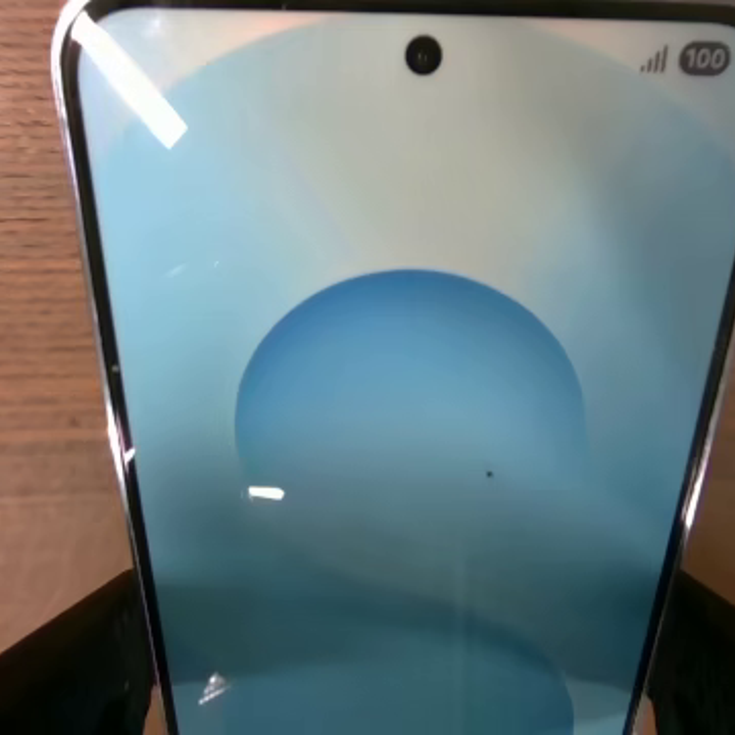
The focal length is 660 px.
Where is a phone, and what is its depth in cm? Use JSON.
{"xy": [423, 197], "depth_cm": 6.9}
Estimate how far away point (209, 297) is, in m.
0.072
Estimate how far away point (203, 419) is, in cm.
7.7
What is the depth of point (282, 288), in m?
0.072
